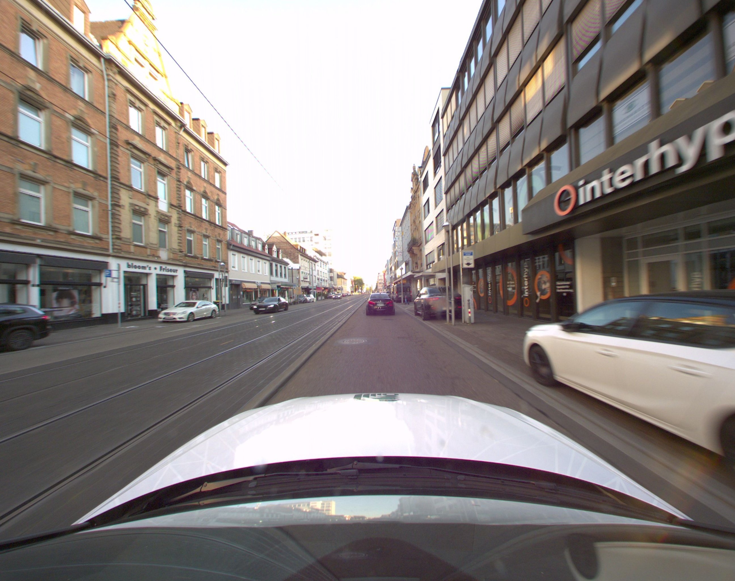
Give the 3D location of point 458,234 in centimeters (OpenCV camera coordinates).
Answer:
(688, -431, 2203)

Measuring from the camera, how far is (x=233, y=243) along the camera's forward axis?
32404 mm

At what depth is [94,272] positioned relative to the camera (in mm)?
16709

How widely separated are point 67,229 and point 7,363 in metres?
11.2

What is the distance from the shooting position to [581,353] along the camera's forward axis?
343 centimetres

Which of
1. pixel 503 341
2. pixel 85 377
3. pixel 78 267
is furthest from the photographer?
pixel 78 267

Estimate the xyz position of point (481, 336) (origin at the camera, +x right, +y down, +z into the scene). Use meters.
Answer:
(3.47, 1.50, 8.77)

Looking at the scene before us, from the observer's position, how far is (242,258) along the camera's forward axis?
34766 mm

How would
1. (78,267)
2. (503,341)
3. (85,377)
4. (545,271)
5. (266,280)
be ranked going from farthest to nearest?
(266,280) → (78,267) → (545,271) → (503,341) → (85,377)

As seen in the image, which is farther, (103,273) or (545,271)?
(103,273)

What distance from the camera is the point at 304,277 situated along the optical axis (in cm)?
6375

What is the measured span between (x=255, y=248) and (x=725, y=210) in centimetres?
4294

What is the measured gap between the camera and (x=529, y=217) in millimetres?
8633

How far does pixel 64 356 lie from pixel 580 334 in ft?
41.7

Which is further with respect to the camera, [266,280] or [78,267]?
[266,280]

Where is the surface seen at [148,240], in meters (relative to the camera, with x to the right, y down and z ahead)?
(-16.19, -3.43, 19.87)

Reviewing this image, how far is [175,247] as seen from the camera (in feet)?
74.0

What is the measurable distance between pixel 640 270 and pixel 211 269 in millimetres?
30809

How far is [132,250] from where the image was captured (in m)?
18.5

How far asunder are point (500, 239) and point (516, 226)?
4.12ft

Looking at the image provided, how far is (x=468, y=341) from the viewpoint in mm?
8123

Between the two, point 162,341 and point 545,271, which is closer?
point 162,341

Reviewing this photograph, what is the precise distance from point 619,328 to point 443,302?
33.1 feet
